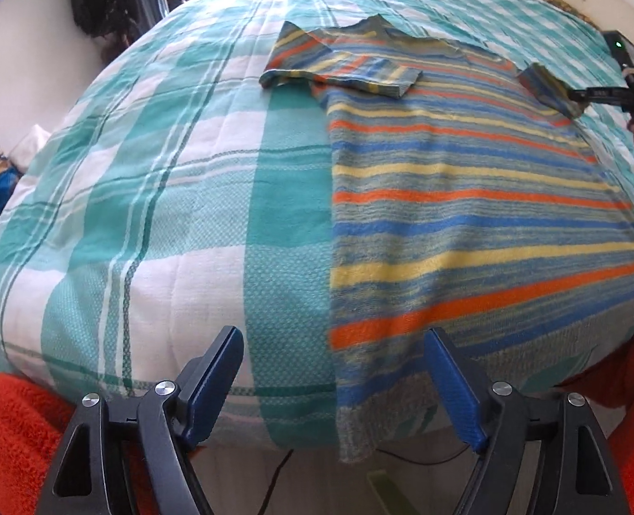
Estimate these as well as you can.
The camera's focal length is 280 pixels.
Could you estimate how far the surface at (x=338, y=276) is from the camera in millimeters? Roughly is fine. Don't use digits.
One hundred thirty-six millimetres.
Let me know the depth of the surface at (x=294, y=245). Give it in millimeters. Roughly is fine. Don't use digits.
One hundred fifty-five millimetres.
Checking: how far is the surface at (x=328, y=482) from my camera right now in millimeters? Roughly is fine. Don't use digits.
Four hundred sixty-nine millimetres.
